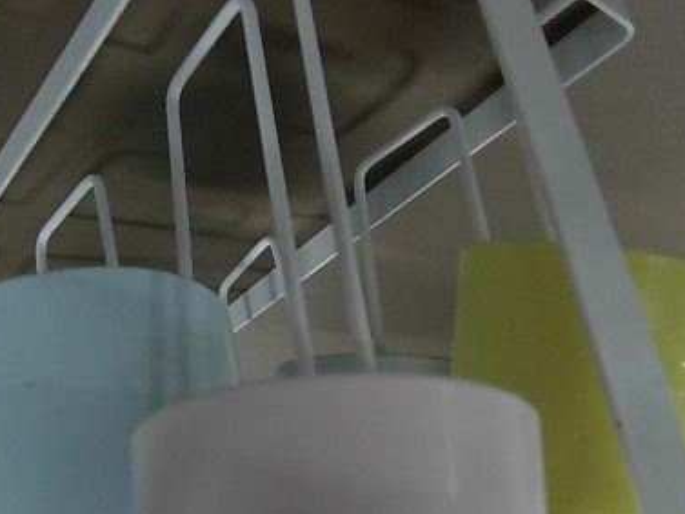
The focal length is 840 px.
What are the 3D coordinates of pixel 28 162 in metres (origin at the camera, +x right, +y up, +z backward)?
(-0.101, 0.030, -0.265)

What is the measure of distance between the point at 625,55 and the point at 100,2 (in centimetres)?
16.2

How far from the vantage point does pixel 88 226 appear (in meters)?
0.30

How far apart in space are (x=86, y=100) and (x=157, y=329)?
0.329 ft

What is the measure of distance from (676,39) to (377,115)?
9.4cm

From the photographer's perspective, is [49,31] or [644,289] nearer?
[644,289]

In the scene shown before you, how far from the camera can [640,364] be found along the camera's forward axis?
155 millimetres

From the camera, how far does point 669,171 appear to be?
0.34m

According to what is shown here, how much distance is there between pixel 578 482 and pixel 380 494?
0.10 metres

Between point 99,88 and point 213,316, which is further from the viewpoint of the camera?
point 99,88

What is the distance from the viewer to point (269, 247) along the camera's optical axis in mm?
339

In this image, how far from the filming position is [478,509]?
10.4 centimetres

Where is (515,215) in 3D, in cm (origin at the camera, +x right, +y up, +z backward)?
(7.0, 1.7, -35.3)

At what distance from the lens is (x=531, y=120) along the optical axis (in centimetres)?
17.5

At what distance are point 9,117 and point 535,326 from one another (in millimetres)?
164

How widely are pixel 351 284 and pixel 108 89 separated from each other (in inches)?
4.83

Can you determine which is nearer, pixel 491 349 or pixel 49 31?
pixel 491 349

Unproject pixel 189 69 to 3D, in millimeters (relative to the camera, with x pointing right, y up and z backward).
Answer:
(-42, 51, -230)

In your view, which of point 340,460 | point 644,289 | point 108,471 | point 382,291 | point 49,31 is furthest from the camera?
point 382,291

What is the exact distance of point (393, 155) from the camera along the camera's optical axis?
0.971ft

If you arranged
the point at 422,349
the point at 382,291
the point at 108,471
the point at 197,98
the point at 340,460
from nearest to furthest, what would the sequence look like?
the point at 340,460
the point at 108,471
the point at 197,98
the point at 382,291
the point at 422,349

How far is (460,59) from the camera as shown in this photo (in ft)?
0.85

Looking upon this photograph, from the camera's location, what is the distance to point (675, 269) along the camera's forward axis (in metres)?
0.18
